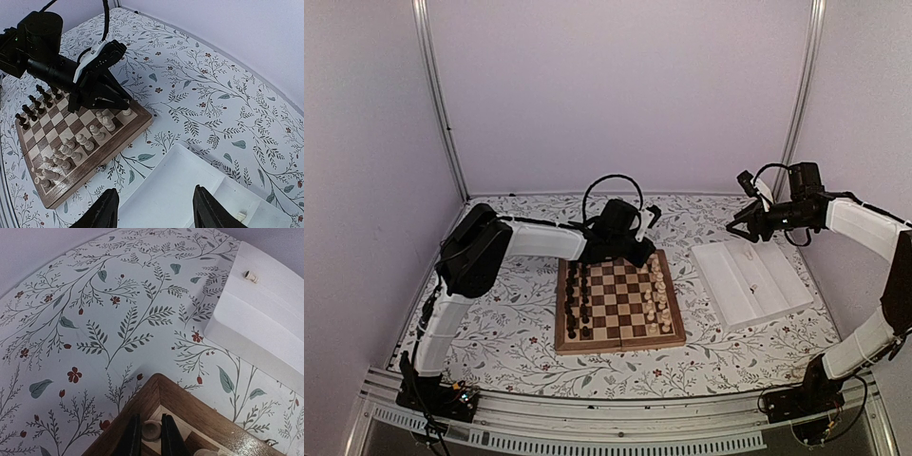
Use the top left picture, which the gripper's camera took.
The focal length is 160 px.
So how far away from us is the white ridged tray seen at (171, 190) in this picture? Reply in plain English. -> The depth of the white ridged tray seen at (171, 190) is 0.256 meters.
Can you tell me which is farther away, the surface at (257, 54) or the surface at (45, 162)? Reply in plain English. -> Ranking the surface at (257, 54) and the surface at (45, 162) by depth, the farther comes out as the surface at (257, 54).
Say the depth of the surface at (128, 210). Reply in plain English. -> The surface at (128, 210) has a depth from the camera of 0.243 meters.
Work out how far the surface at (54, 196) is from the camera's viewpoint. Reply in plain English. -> In camera coordinates, the surface at (54, 196) has a depth of 0.240 meters.
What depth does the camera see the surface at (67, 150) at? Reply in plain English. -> In this image, the depth of the surface at (67, 150) is roughly 0.243 meters.
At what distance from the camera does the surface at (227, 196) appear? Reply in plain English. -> The camera is separated from the surface at (227, 196) by 0.236 meters.
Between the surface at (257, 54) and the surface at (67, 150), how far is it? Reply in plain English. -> A string stretched from the surface at (67, 150) to the surface at (257, 54) would measure 0.501 meters.
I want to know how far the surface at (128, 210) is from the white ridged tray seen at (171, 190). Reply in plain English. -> The surface at (128, 210) and the white ridged tray seen at (171, 190) are 0.083 meters apart.
